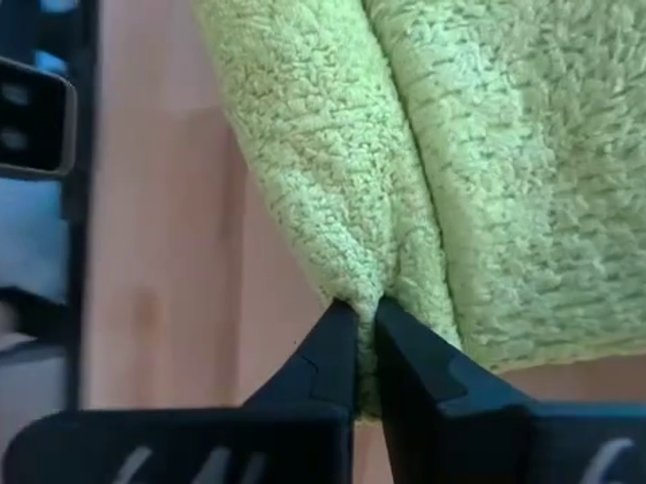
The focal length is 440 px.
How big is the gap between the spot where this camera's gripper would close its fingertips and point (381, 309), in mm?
14

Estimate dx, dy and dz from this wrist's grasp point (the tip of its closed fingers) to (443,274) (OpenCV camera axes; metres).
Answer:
(0.020, -0.011, -0.001)

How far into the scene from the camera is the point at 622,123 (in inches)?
3.59

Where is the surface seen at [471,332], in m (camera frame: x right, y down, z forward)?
(0.035, 0.022, 0.104)

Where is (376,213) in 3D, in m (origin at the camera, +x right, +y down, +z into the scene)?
(0.013, -0.007, 0.108)

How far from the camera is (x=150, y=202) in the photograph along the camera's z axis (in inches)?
6.80

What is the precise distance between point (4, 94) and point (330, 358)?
0.583 ft

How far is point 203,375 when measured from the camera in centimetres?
15.4

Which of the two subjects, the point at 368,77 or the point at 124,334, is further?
the point at 124,334

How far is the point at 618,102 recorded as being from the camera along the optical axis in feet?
0.300

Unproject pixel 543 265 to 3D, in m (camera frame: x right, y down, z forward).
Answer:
(0.049, 0.005, 0.098)

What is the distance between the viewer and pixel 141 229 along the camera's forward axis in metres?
0.175

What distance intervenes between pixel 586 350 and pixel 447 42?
0.079 meters

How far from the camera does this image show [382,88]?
11.3cm

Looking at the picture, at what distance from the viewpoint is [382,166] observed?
110 millimetres

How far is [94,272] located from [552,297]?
179mm

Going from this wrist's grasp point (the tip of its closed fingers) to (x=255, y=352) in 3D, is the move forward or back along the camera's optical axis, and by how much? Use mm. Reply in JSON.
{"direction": "forward", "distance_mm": 33}

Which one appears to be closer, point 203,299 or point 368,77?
point 368,77

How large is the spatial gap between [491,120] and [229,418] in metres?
0.095

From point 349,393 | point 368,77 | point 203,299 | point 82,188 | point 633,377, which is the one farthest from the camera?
point 82,188

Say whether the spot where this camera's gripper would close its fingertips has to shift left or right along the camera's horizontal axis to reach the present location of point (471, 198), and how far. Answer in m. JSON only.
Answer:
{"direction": "right", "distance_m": 0.026}

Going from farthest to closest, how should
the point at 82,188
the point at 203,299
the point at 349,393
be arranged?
the point at 82,188 > the point at 203,299 > the point at 349,393

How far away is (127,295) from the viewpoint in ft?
0.587

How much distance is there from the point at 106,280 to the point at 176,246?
47mm

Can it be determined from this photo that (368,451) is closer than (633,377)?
No

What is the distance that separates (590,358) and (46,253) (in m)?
0.221

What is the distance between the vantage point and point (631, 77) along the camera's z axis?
0.090 meters
